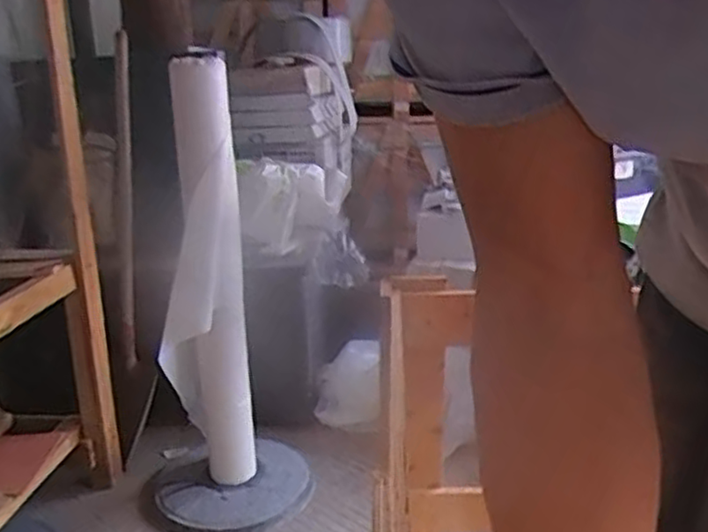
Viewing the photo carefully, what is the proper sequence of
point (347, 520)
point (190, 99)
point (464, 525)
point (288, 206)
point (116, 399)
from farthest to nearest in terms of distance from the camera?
point (288, 206) > point (116, 399) > point (347, 520) > point (190, 99) > point (464, 525)

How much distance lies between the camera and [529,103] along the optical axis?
28.8 centimetres

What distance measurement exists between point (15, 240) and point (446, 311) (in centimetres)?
122.5

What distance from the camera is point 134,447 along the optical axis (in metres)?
2.08

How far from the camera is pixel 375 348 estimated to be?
7.707ft

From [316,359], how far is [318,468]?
0.46 m

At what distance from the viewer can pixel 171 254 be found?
91.77 inches

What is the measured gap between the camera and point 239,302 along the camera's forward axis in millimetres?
1720

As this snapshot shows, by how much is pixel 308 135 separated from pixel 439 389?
6.221ft

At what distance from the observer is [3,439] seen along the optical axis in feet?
6.28

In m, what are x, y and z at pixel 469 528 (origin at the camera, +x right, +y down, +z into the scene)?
(0.175, 0.395, 1.056)

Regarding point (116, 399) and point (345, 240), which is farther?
point (345, 240)

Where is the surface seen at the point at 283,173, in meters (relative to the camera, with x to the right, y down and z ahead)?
(-0.224, -0.295, 2.245)

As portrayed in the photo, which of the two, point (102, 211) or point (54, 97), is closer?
point (54, 97)

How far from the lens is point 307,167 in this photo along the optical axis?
2287 millimetres

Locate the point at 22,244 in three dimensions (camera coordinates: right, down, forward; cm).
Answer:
(-85.5, -5.6, 180.6)

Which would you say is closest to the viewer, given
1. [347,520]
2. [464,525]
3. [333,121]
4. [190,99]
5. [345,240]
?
[464,525]

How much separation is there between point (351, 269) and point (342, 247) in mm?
88

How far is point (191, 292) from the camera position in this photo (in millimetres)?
1543

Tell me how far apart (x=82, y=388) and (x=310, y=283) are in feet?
2.40

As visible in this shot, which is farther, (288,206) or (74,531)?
(288,206)

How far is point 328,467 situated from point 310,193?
0.89 m

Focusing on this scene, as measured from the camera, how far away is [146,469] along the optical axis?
2137 mm
